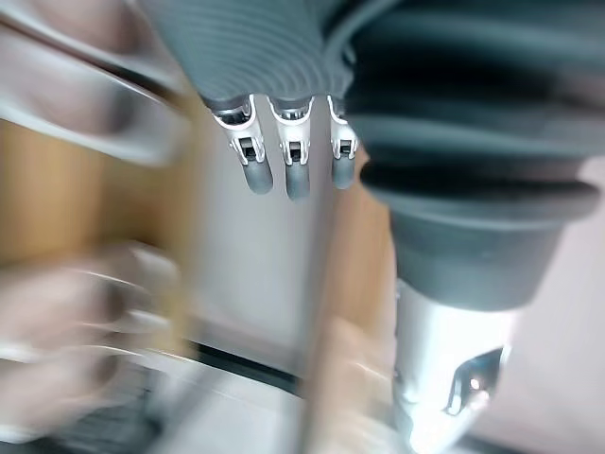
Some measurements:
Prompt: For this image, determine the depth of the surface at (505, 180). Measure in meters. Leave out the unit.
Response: 0.045

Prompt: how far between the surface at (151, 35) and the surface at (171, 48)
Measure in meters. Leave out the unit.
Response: 0.393

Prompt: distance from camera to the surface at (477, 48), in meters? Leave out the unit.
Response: 0.040

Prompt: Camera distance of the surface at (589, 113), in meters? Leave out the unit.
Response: 0.045

